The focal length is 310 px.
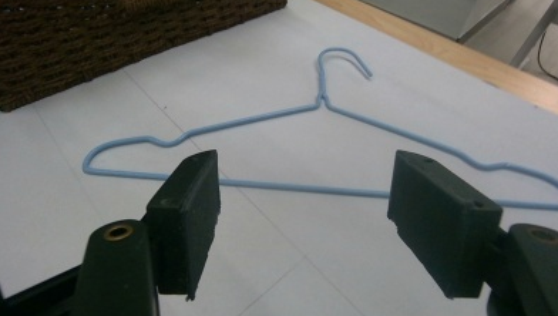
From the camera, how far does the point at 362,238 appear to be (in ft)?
0.73

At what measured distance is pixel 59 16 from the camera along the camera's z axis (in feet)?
0.89

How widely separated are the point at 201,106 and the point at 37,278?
186mm

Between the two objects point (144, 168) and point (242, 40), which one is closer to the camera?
point (144, 168)

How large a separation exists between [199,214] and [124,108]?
26.3 centimetres

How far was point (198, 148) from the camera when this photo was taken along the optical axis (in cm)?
26.9

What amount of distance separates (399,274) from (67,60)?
346 mm

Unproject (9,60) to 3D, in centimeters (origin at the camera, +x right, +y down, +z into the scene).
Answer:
(-23.6, -8.5, 26.7)

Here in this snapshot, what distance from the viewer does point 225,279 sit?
199 millimetres

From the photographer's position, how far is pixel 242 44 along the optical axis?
38.0cm

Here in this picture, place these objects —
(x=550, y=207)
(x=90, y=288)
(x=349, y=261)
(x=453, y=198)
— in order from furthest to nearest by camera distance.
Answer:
(x=550, y=207)
(x=349, y=261)
(x=453, y=198)
(x=90, y=288)

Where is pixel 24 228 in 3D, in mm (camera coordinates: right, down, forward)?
(-179, 50, 216)

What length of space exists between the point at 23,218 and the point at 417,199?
26.3 centimetres

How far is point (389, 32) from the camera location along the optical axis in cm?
45.6

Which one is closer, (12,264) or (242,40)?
(12,264)

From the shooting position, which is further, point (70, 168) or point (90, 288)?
point (70, 168)

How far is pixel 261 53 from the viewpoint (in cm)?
37.0

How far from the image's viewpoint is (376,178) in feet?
0.84

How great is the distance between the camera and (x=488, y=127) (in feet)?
0.99

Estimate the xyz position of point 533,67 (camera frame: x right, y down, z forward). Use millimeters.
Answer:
(1283, -456, 1557)

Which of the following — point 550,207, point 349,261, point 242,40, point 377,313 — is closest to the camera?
point 377,313

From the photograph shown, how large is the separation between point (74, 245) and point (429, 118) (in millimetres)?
320

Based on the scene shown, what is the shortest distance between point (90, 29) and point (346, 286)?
1.064 feet
